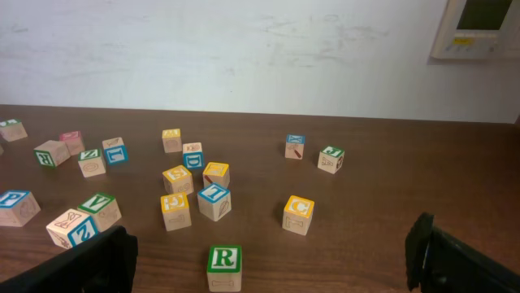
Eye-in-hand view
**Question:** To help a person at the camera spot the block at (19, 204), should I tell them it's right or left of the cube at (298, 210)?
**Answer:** left

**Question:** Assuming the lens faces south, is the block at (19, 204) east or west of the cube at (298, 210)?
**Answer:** east

